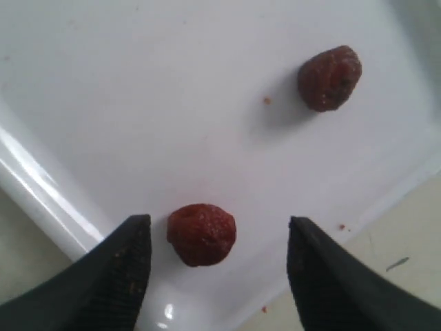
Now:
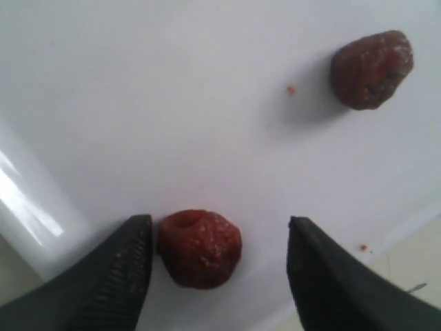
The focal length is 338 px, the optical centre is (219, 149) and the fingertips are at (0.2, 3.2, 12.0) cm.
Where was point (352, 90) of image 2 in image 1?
[314, 96]
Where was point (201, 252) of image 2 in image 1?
[201, 235]
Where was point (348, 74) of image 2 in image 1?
[309, 84]
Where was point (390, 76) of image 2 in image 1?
[343, 82]
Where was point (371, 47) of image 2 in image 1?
[324, 61]
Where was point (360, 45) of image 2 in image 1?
[316, 60]
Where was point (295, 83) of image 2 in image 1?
[270, 94]
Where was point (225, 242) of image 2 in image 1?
[221, 226]
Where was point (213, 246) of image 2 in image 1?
[210, 229]
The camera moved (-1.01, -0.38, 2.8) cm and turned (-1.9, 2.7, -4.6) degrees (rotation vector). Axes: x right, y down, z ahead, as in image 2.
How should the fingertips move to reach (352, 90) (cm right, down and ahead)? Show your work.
In image 1: (314, 96)
Lens distortion: small
Corrected for the turn = (314, 96) rotated by (1.9, -2.7, 4.6) degrees = (302, 92)
Parallax in x = 302 - 352 = -50 px
Pixels from centre = 302 - 219 = 83 px
Depth = (focal length * move right - pixels from centre * move ahead) / parallax = (338 * (-1.01) - 83 * 2.8) / (-50) = (-341.38 - 232.4) / (-50) = -573.78 / (-50) = 11.5 cm
Right of the camera = (x - centre x) * depth / focal length = (352 - 219) * 11.5 / 338 = 4.5 cm
Down from the camera = (y - centre y) * depth / focal length = (90 - 149) * 11.5 / 338 = -2.0 cm
From the fingertips = (right, down, depth) - fingertips = (4.5, -2.0, 11.5) - (0.2, 3.2, 12.0) = (4.3, -5.2, -0.5) cm
Would the fingertips close on that exact spot? no
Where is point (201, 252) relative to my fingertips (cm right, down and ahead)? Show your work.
In image 1: (201, 235)
Lens distortion: small
Corrected for the turn = (201, 235) rotated by (1.9, -2.7, 4.6) degrees = (179, 221)
Parallax in y = 221 - 252 = -31 px
Pixels from centre = 221 - 149 = 72 px
Depth = (focal length * move down - pixels from centre * move ahead) / parallax = (338 * (-0.38) - 72 * 2.8) / (-31) = (-128.44 - 201.6) / (-31) = -330.04 / (-31) = 10.6 cm
Right of the camera = (x - centre x) * depth / focal length = (201 - 219) * 10.6 / 338 = -0.6 cm
Down from the camera = (y - centre y) * depth / focal length = (252 - 149) * 10.6 / 338 = 3.2 cm
From the fingertips = (right, down, depth) - fingertips = (-0.6, 3.2, 10.6) - (0.2, 3.2, 12.0) = (-0.8, 0.0, -1.4) cm
Would the fingertips close on that exact spot? yes
